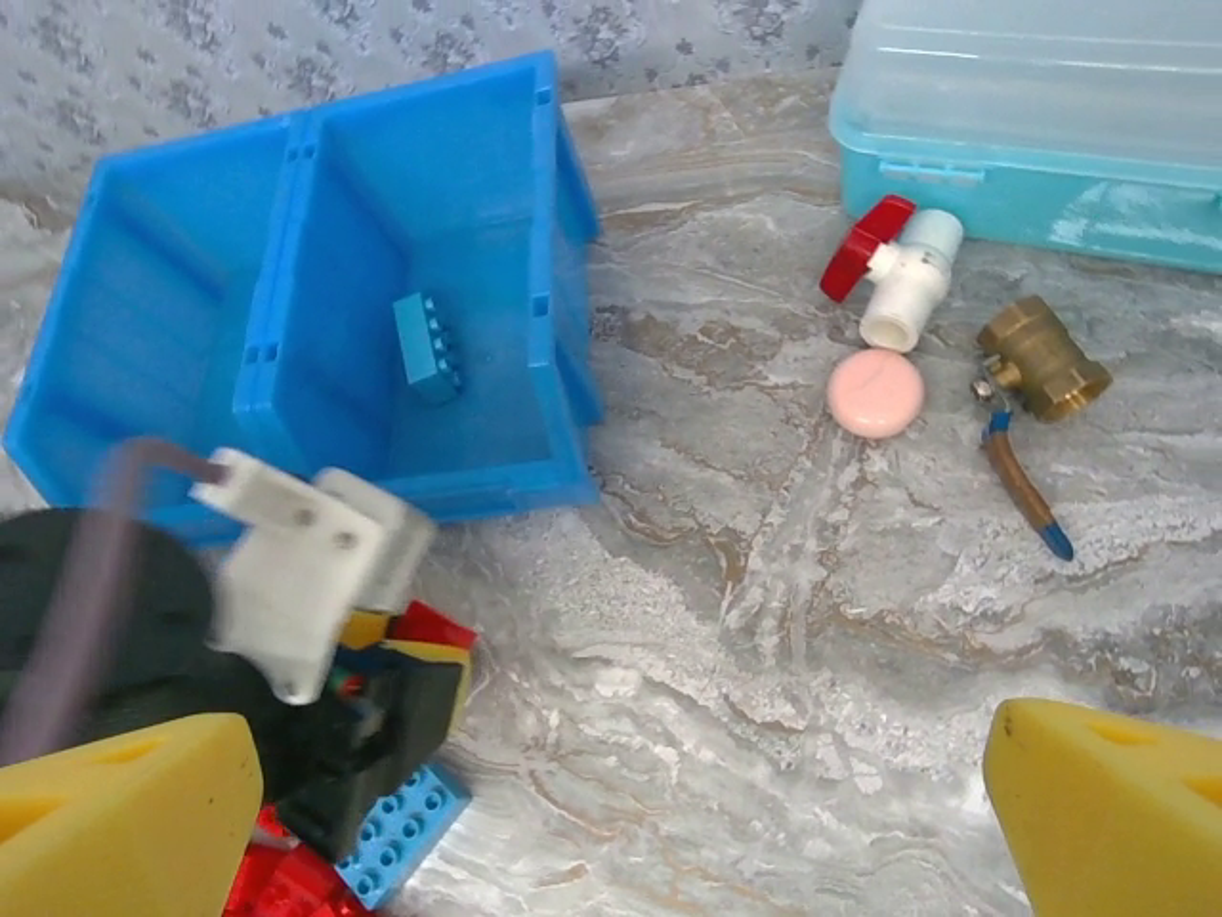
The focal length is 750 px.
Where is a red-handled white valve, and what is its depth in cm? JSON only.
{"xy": [902, 247], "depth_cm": 39.7}
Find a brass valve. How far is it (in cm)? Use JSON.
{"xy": [1033, 358], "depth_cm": 36.3}
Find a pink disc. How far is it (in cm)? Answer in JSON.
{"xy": [875, 390], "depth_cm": 38.8}
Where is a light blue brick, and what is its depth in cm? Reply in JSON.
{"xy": [409, 820], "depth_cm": 35.4}
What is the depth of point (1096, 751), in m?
0.074
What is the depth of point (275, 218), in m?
0.409
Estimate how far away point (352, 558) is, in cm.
25.0
